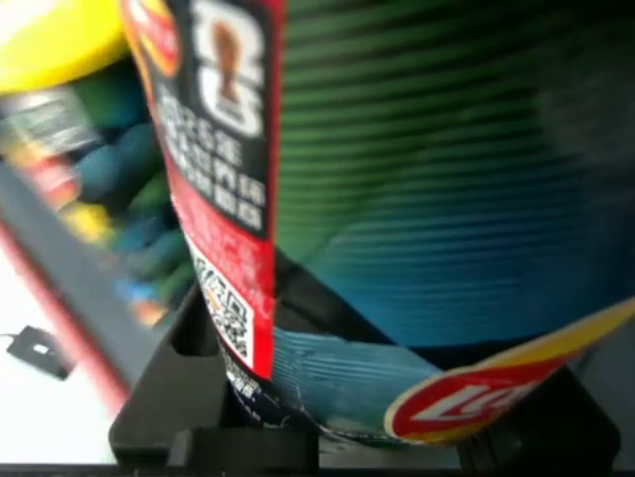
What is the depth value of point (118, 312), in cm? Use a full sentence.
Relative to the camera, point (118, 312) sits at a depth of 31.2 cm.

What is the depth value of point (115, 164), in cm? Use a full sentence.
Relative to the camera, point (115, 164) sits at a depth of 23.2 cm.

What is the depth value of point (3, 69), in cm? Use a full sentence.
Relative to the camera, point (3, 69) sits at a depth of 17.9 cm.

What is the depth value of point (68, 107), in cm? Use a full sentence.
Relative to the camera, point (68, 107) sits at a depth of 20.1 cm.

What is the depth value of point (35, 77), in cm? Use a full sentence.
Relative to the camera, point (35, 77) sits at a depth of 18.3 cm.

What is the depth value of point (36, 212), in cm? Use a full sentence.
Relative to the camera, point (36, 212) sits at a depth of 37.8 cm.

